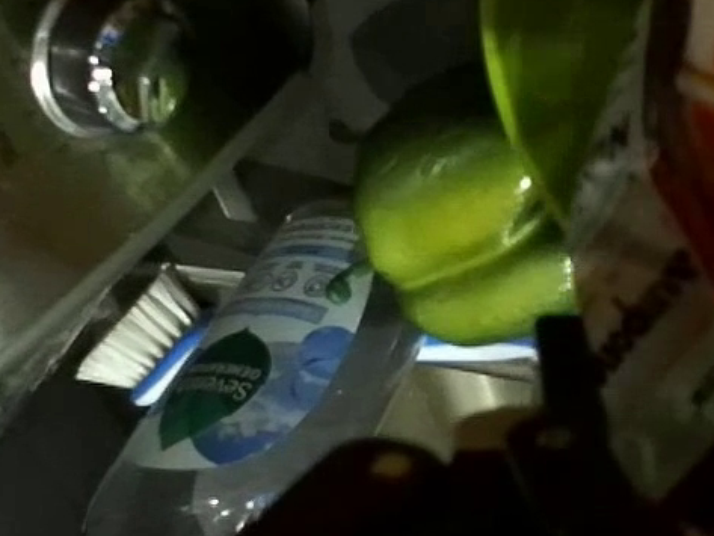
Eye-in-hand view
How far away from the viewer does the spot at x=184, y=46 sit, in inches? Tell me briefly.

The spot at x=184, y=46 appears at a camera distance of 10.7 in.

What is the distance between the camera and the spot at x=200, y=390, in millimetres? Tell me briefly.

The spot at x=200, y=390 is at a depth of 376 mm.

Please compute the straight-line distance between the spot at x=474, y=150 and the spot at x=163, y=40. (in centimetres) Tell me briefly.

A string stretched from the spot at x=474, y=150 to the spot at x=163, y=40 would measure 8.5 cm.

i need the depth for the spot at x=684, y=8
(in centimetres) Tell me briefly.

The spot at x=684, y=8 appears at a camera distance of 15.2 cm.

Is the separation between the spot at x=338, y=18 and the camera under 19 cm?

No

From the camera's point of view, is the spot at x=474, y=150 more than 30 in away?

No

